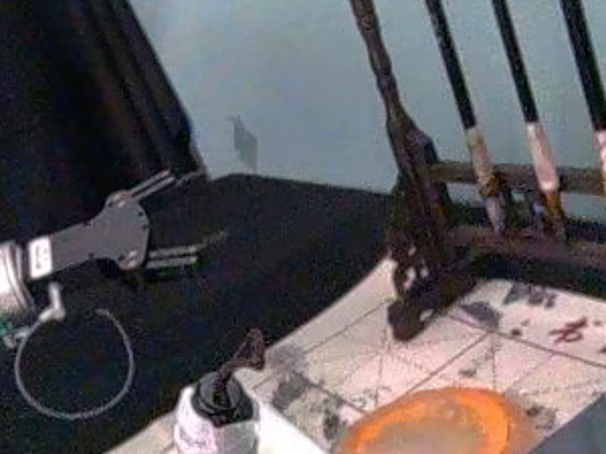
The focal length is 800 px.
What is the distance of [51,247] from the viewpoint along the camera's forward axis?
22.02 inches

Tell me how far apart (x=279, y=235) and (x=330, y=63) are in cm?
18.0

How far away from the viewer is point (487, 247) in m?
0.514

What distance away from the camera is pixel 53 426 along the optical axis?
2.014ft

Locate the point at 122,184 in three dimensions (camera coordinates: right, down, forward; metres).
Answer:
(-0.264, -0.062, 1.140)

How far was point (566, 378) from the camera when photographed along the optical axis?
46.6 cm

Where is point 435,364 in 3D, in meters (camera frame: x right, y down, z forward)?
(0.081, 0.086, 0.520)

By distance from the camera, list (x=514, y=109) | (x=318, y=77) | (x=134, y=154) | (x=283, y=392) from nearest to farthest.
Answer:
(x=283, y=392), (x=514, y=109), (x=318, y=77), (x=134, y=154)

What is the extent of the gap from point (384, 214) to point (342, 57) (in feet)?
0.510

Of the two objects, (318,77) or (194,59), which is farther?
(194,59)

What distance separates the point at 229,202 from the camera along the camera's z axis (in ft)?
3.263

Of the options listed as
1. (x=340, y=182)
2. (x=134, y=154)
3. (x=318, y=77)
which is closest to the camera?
(x=318, y=77)

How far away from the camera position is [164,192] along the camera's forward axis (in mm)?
1140

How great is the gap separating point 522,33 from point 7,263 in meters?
0.395

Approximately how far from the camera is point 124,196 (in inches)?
23.41

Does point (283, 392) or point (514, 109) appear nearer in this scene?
point (283, 392)

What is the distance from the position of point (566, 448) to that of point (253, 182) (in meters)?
0.738

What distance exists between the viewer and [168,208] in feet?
3.496

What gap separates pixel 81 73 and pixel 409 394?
2.576ft

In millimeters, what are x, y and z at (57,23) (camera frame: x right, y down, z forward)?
(-339, -284, 1065)

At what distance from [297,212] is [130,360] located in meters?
0.276

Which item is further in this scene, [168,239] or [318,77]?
[168,239]

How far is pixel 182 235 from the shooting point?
945 mm
